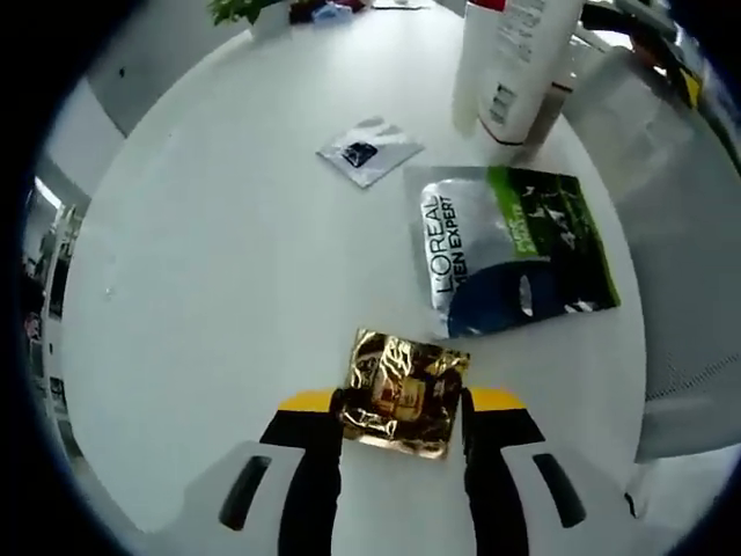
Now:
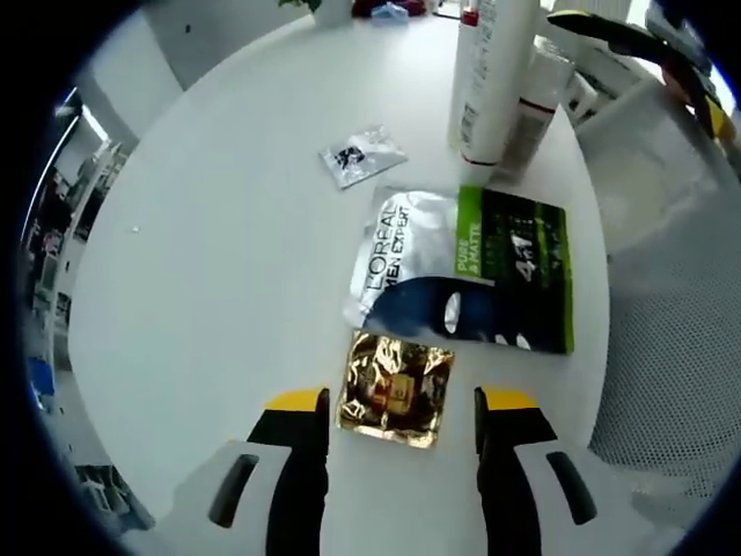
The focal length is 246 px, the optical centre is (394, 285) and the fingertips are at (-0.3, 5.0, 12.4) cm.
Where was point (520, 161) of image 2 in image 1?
[539, 137]
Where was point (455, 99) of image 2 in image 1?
[467, 82]
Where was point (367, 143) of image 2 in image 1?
[373, 136]
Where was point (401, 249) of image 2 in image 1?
[459, 243]
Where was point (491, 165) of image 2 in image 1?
[519, 144]
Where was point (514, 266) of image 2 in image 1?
[561, 239]
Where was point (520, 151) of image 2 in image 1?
[539, 127]
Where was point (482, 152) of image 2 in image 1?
[514, 131]
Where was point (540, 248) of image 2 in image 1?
[571, 217]
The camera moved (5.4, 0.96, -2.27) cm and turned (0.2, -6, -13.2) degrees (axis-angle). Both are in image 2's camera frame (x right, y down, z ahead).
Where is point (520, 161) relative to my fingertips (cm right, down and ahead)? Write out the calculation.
Match in image 1: (539, 137)
Lens distortion: too large to triangulate
Depth ≈ 14.8 cm
Right of the camera ≈ 9.4 cm
Down from the camera ≈ -9.2 cm
From the fingertips = (right, down, depth) - fingertips = (9.4, -9.2, 14.8) - (-0.3, 5.0, 12.4) = (9.7, -14.2, 2.4) cm
Is that point where the fingertips would close? no
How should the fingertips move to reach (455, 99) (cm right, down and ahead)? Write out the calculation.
Match in image 1: (467, 82)
Lens distortion: too large to triangulate
Depth ≈ 14.8 cm
Right of the camera ≈ 4.8 cm
Down from the camera ≈ -14.7 cm
From the fingertips = (right, down, depth) - fingertips = (4.8, -14.7, 14.8) - (-0.3, 5.0, 12.4) = (5.1, -19.7, 2.4) cm
Is that point where the fingertips would close? no
